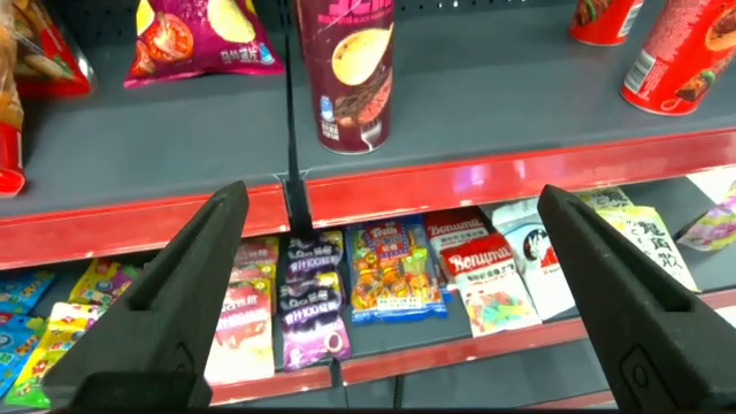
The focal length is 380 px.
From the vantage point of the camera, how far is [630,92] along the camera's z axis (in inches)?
14.48

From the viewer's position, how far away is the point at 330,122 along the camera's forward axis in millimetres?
303

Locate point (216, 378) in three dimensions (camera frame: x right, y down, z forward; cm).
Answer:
(-24.0, 25.9, 59.5)

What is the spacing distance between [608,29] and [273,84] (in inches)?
15.42

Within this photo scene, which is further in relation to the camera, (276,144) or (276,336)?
(276,336)

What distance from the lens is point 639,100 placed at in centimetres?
36.2

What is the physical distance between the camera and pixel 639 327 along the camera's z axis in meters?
0.082

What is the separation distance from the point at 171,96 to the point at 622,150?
1.452 feet

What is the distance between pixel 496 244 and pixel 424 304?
180 millimetres

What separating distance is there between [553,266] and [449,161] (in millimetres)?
478

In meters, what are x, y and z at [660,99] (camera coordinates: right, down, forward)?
(0.272, -0.108, 0.352)

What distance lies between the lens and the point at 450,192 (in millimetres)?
321

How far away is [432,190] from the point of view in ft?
1.045

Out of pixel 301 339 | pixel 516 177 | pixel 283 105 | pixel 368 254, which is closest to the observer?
pixel 516 177

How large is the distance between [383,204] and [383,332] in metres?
0.381

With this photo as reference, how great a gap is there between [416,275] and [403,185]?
390 mm

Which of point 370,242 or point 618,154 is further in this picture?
point 370,242

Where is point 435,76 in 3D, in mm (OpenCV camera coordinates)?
(72, -151, 412)

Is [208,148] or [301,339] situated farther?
[301,339]

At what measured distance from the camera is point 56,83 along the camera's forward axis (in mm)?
398

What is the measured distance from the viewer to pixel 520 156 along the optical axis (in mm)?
320

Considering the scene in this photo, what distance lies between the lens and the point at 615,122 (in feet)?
1.128

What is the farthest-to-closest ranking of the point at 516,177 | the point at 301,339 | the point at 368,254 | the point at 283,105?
the point at 368,254
the point at 301,339
the point at 283,105
the point at 516,177
